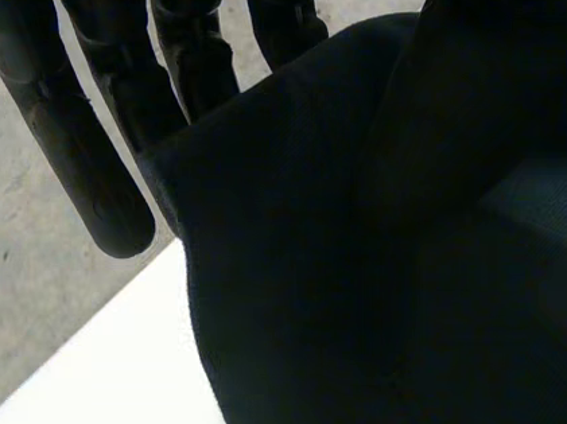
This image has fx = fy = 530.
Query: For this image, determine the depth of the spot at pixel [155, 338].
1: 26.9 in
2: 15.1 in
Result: 2: 15.1 in
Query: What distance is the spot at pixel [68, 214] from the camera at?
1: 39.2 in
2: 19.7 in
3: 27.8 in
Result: 2: 19.7 in
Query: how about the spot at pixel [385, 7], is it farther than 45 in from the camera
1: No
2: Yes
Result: 1: No
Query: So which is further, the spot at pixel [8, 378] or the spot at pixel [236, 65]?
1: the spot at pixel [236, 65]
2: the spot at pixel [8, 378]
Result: 1: the spot at pixel [236, 65]
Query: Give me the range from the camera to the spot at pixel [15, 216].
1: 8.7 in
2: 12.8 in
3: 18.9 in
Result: 3: 18.9 in
